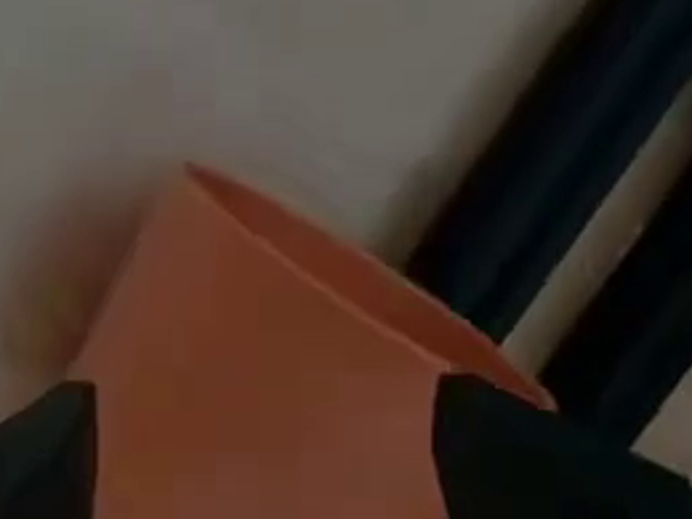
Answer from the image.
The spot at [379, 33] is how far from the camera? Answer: The spot at [379, 33] lies at roughly 20.0 centimetres from the camera.
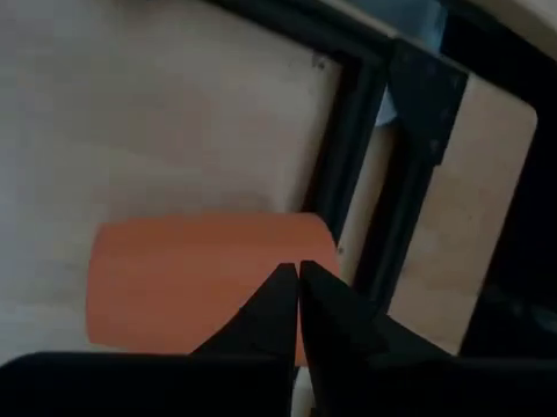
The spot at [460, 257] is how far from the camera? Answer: The spot at [460, 257] lies at roughly 28.9 centimetres from the camera.
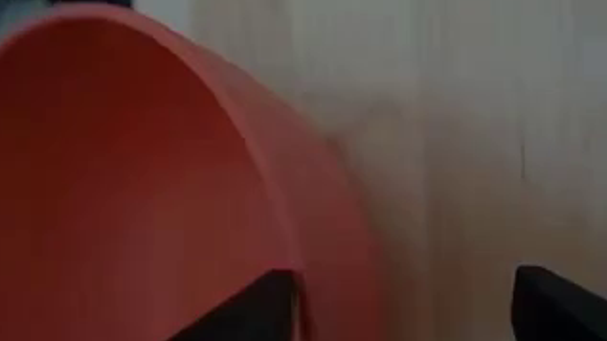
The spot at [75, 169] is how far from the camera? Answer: The spot at [75, 169] lies at roughly 19.1 centimetres from the camera.
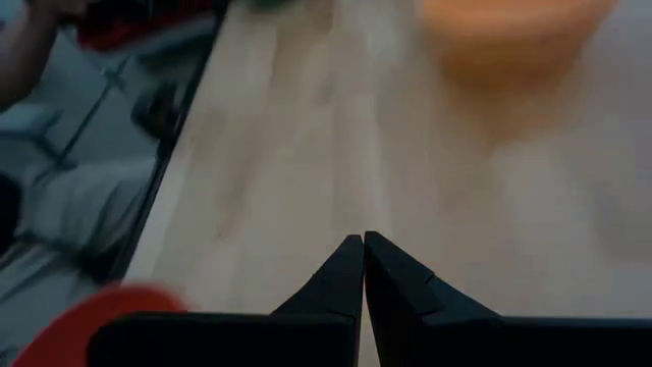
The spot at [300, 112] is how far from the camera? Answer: The spot at [300, 112] lies at roughly 37.9 centimetres from the camera.
